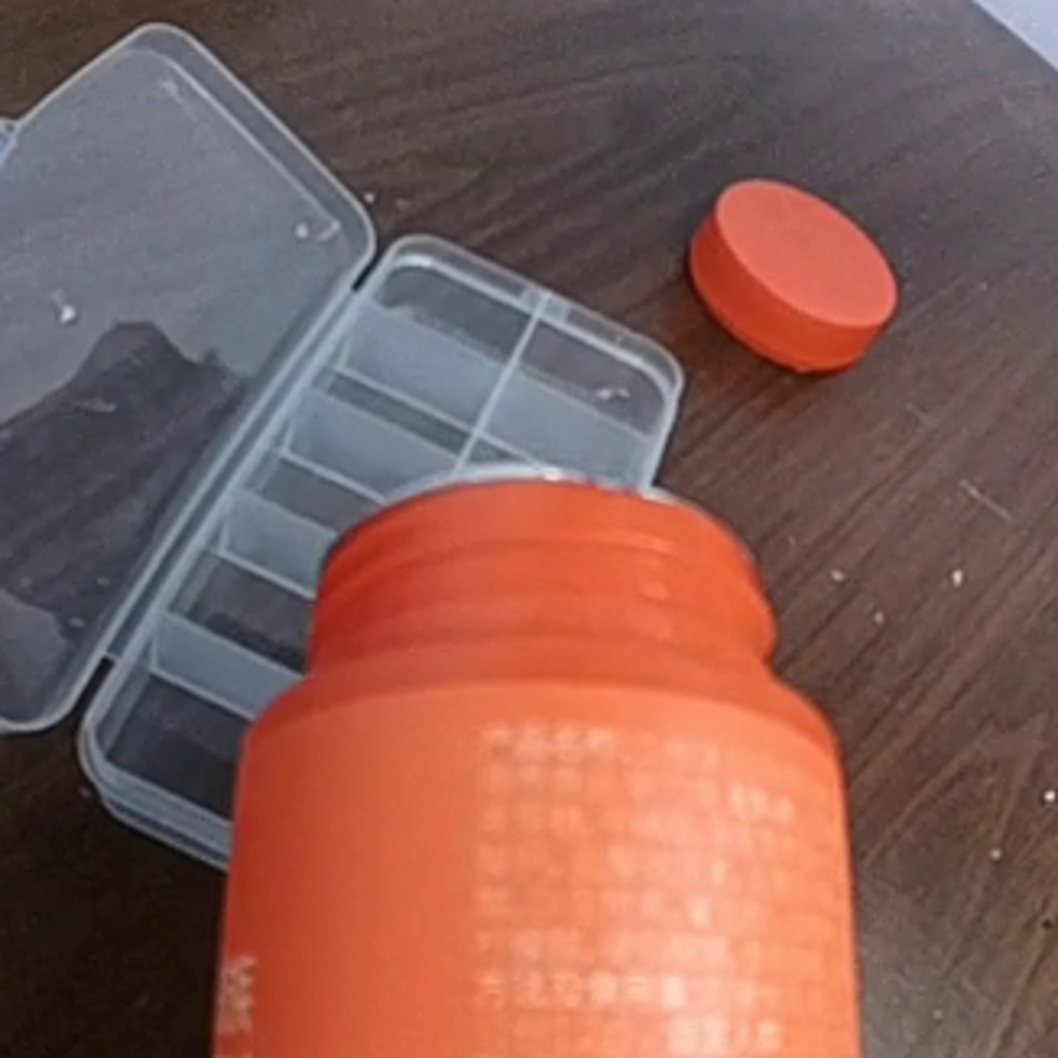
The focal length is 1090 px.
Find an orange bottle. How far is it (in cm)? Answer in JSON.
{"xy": [537, 946], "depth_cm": 6.5}
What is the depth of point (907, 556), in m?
0.24
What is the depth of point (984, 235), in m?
0.33
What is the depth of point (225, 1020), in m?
0.07
